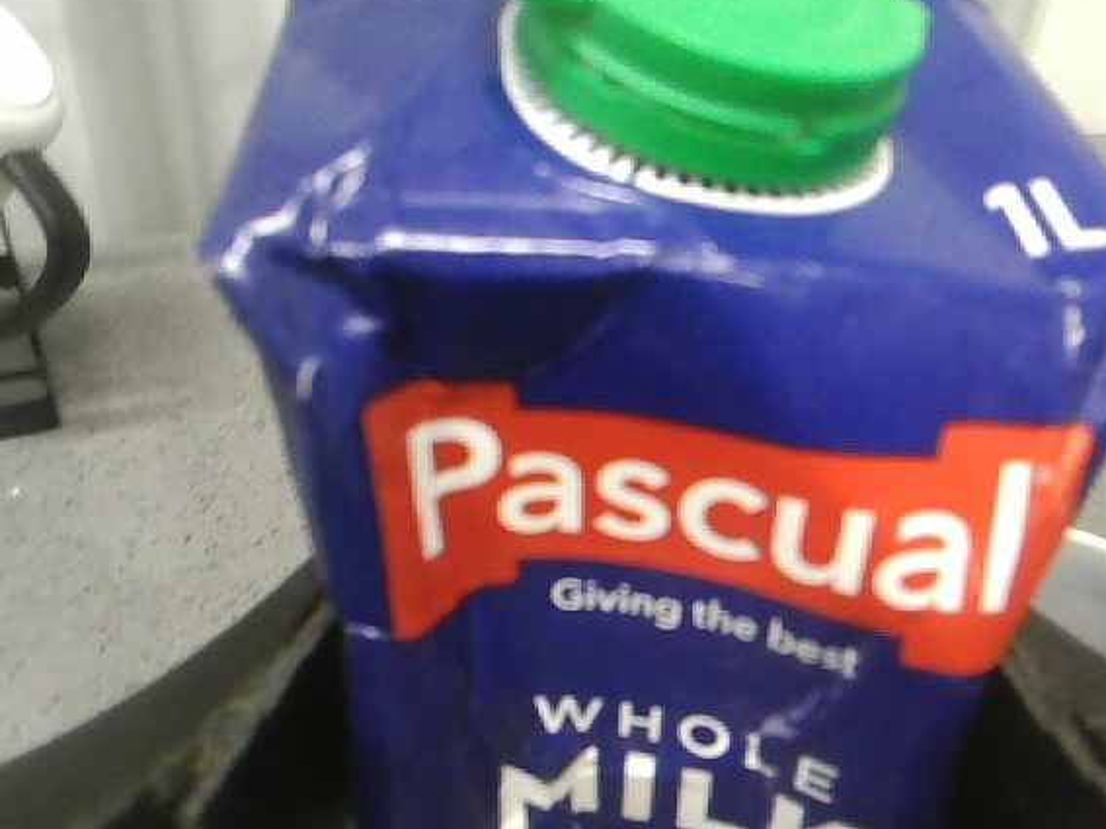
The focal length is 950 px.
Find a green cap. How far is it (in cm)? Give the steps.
Pixel: (751, 71)
Edge pixels: (533, 72), (908, 72)
Apparent size = 908 - 533 = 375 px
Real size ≈ 2.5 cm
Depth = focal length × real size / apparent size = 950 × 2.5 / 375 = 6.3 cm
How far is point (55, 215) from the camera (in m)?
0.29
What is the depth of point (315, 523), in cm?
6.8
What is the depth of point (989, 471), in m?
0.06
